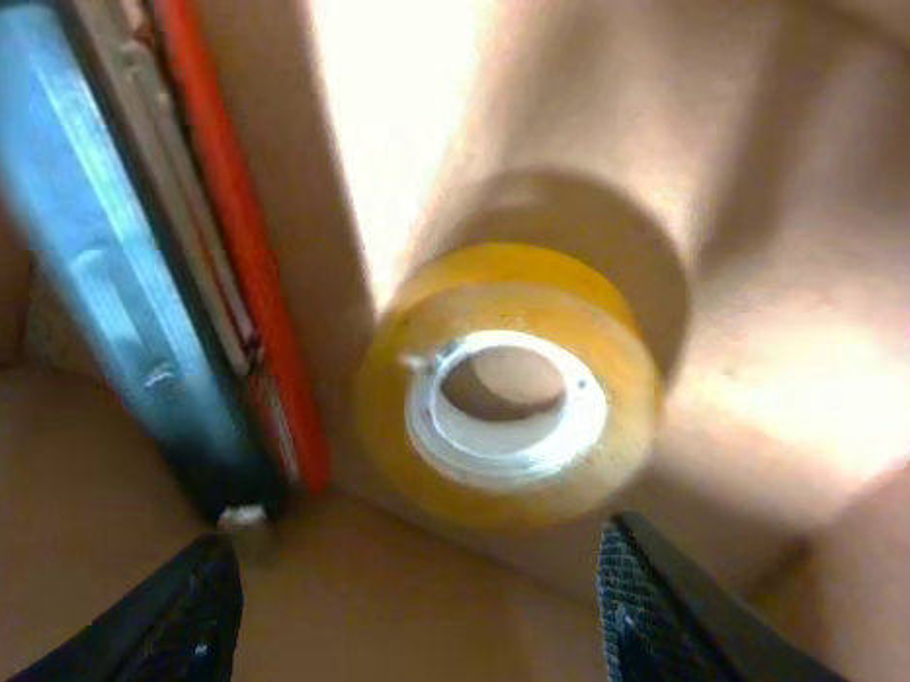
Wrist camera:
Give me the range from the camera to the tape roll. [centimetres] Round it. Approximately 12 cm.
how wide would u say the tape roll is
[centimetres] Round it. About 5 cm across.
